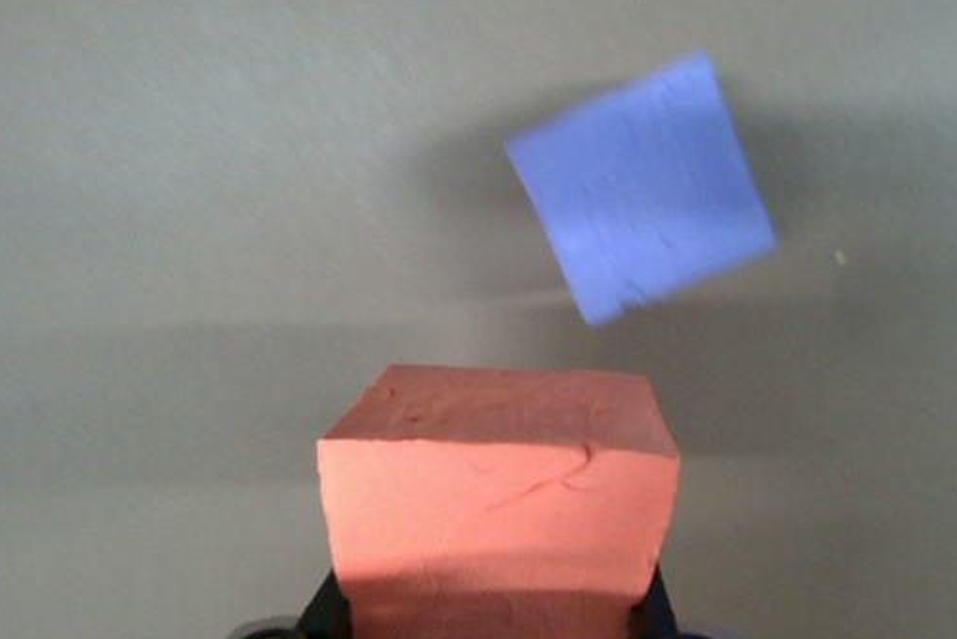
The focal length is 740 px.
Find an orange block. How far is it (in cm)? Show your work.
Pixel: (498, 500)
Opposite edges: (332, 555), (654, 566)
Apparent span = √((654 − 332)² + (566 − 555)²) = 322 px
Real span ≈ 5.9 cm
Distance = focal length × real span ÷ apparent span = 740 × 5.9 ÷ 322 = 13.6 cm
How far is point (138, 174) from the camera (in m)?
0.26
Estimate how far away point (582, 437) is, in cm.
13.5
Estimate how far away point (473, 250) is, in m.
0.27
